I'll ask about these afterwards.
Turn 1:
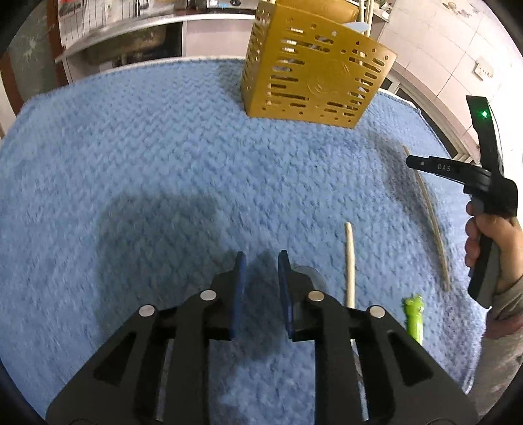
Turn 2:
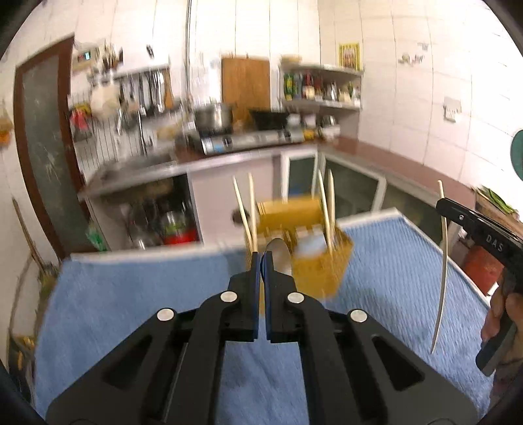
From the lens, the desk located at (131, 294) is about 31.3 centimeters away.
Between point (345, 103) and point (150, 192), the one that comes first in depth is point (150, 192).
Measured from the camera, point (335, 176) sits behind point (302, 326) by 124.4 centimeters.
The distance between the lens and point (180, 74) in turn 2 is 113.9 centimeters.
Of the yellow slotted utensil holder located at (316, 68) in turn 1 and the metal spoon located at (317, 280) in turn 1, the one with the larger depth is the yellow slotted utensil holder.
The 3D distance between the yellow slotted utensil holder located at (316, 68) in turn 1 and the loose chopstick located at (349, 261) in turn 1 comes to 18.2 centimeters.
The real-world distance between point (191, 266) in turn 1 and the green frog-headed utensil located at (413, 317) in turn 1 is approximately 19.7 centimeters.
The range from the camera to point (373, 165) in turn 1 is 21.7 centimeters.
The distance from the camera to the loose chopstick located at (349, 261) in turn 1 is 14.7 centimeters.
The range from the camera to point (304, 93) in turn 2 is 149.5 centimeters.
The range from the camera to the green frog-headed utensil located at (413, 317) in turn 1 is 12.6 centimeters.
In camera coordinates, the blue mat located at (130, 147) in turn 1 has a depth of 15.7 centimeters.
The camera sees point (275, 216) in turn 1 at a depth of 15.5 centimeters.
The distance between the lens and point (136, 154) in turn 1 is 15.5 centimeters.
